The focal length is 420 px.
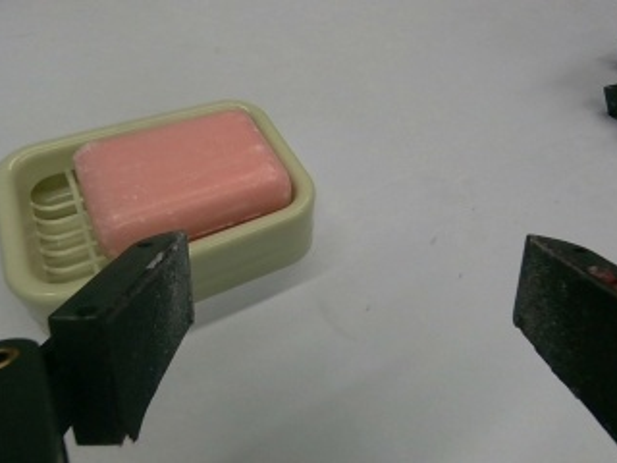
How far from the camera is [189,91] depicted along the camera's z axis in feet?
0.87

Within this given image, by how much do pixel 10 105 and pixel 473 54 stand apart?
1.063ft

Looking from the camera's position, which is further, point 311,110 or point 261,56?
point 261,56

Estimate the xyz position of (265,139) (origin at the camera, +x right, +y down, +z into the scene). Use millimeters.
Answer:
(-19, -40, 183)

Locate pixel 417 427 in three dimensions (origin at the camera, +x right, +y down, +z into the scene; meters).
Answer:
(0.042, 0.075, 0.160)

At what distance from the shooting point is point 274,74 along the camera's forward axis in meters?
0.29

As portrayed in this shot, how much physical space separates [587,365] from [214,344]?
5.23 inches

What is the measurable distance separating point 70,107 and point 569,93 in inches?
13.69

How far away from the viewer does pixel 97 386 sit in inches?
2.56

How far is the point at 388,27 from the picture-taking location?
340 millimetres

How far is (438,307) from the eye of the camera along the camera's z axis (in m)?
0.19

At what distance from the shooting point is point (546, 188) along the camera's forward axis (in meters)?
0.25

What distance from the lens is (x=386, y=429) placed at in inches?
6.21

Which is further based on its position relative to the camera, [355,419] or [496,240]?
[496,240]

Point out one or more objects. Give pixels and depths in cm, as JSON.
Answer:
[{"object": "soap", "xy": [184, 178], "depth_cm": 16.3}]

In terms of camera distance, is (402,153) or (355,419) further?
(402,153)

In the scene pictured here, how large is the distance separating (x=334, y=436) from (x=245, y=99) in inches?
7.95

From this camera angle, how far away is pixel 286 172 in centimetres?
19.0
